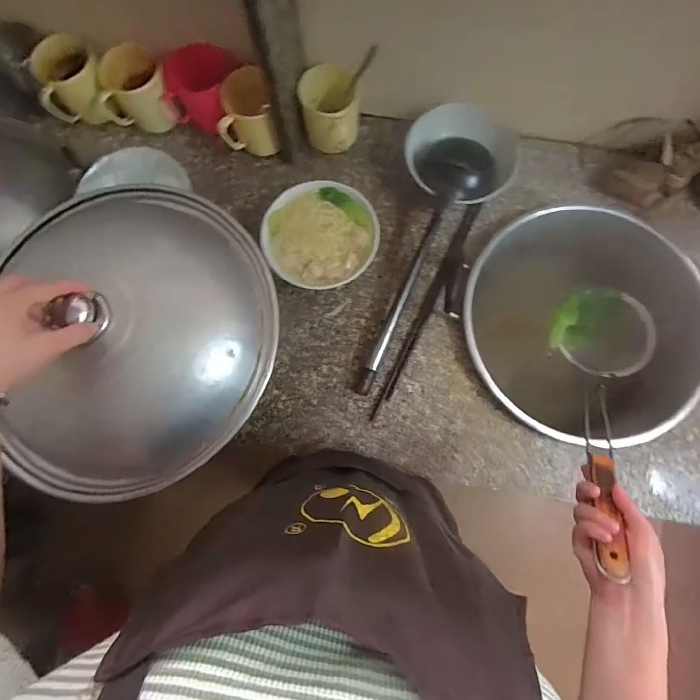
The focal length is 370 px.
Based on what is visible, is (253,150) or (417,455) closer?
(417,455)

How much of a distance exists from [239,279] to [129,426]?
21.9cm

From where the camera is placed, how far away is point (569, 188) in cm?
66.9

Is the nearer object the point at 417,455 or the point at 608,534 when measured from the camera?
the point at 608,534

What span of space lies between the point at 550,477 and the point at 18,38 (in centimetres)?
116.0

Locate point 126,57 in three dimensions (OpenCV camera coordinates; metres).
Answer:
(-0.369, -0.483, 0.614)

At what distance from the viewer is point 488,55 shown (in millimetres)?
648

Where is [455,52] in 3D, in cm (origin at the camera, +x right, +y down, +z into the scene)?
(18.5, -52.0, 64.8)

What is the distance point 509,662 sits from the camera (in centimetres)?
21.2

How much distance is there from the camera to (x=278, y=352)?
623 millimetres

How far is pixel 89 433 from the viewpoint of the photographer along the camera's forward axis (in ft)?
1.426

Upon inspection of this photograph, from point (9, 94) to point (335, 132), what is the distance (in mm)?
581

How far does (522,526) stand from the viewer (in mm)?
660

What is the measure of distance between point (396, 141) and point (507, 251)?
29.4 centimetres

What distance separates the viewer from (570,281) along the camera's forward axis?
66.5 cm

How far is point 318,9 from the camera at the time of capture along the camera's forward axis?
0.578 meters

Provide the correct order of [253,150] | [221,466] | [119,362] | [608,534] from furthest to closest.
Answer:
[253,150] → [221,466] → [119,362] → [608,534]

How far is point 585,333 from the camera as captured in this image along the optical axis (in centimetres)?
62.7

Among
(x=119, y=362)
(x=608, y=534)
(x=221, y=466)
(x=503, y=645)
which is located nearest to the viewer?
(x=503, y=645)

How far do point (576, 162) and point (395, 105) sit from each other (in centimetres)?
34.6

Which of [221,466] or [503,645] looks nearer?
[503,645]

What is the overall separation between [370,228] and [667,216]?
533mm

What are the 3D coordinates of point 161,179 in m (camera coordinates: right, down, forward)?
(-0.311, -0.282, 0.613)
